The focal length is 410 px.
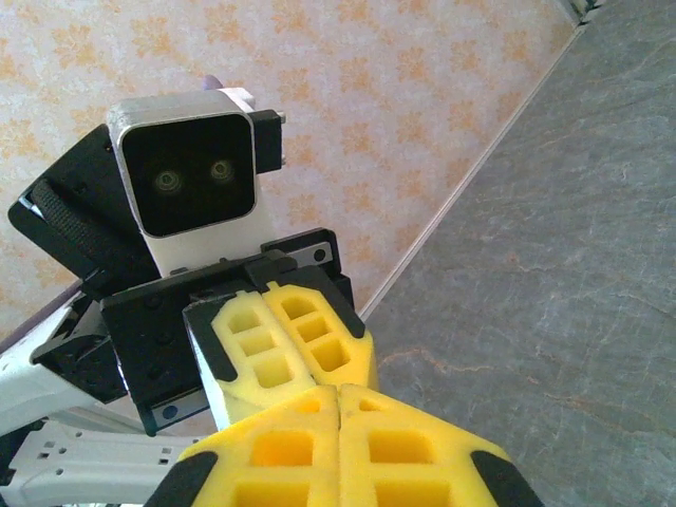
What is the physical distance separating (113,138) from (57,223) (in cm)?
11.2

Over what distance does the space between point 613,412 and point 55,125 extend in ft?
2.291

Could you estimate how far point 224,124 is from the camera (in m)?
0.131

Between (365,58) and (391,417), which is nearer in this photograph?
(391,417)

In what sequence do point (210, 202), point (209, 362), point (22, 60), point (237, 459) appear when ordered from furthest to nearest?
1. point (22, 60)
2. point (210, 202)
3. point (209, 362)
4. point (237, 459)

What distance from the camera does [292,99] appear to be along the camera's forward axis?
0.620 meters

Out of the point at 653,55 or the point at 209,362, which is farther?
the point at 653,55

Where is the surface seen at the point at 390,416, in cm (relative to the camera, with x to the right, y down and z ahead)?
(0.9, 3.0, 7.4)

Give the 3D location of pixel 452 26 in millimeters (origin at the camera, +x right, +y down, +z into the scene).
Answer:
(175, -353, 649)

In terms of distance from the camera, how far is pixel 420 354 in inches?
20.01

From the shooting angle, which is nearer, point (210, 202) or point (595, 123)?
point (210, 202)

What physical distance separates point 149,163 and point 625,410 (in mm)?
352

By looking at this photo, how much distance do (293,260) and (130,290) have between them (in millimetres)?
60

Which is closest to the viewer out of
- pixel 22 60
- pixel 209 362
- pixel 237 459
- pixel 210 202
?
pixel 237 459

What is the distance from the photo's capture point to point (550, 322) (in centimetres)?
38.9

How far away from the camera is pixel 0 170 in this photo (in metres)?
0.549

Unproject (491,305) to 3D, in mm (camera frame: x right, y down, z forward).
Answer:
(166, 62, 459)

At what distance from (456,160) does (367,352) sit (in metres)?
0.648

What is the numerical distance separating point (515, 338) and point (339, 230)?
365 millimetres

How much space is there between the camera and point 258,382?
116mm

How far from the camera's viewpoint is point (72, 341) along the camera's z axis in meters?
0.250

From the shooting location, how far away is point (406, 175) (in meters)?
0.705

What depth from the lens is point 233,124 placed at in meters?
0.133
